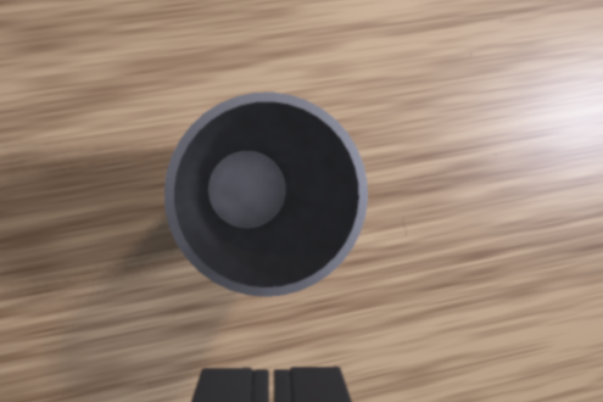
does the cup @ column 266, row 194 fall within 130 mm of gripper tips
Answer:
no
Give the fingertip-relative position of the spot at column 224, row 96, gripper frame. (in millimeters) No need to be exact.
Answer:
Estimate: 23 mm left, 24 mm up and 207 mm forward.
